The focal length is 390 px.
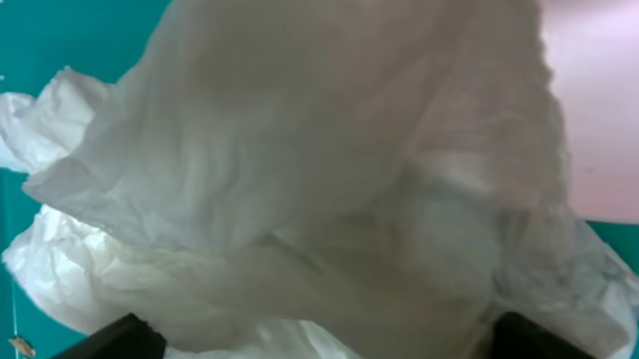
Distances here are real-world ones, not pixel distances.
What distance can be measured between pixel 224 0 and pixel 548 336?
0.10m

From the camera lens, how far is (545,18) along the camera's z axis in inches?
3.26

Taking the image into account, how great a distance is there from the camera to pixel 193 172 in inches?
3.58

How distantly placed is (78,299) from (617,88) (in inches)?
5.35

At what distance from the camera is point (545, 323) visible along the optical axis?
84 millimetres

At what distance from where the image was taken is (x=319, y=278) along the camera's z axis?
8.9 cm

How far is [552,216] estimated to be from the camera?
0.08 m

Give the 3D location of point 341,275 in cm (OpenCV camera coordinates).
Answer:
(0.5, 2.2, 8.9)

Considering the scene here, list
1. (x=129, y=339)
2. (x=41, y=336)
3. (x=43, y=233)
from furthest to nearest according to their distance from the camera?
(x=41, y=336)
(x=43, y=233)
(x=129, y=339)

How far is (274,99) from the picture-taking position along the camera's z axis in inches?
3.48

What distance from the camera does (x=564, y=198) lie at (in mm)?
84

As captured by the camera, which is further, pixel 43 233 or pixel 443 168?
pixel 43 233

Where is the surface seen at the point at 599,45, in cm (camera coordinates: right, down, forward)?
(6.0, -2.9, 8.2)

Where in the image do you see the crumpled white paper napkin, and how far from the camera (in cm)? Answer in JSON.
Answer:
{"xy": [305, 178], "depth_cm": 8.8}

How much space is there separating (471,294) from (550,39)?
58 mm

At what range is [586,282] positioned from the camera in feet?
0.28

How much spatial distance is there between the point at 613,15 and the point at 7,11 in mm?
154

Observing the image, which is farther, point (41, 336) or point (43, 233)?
point (41, 336)
